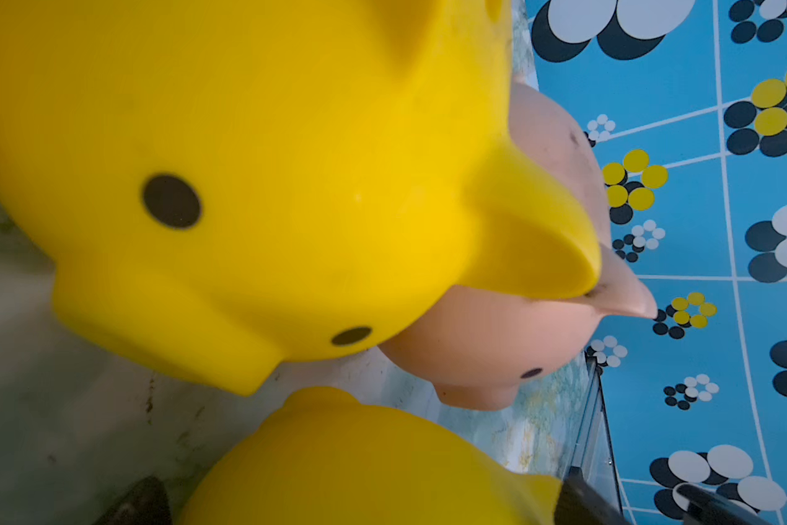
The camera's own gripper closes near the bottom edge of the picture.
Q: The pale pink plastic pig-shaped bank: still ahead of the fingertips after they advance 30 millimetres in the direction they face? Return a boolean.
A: true
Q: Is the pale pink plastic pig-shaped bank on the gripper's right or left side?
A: right
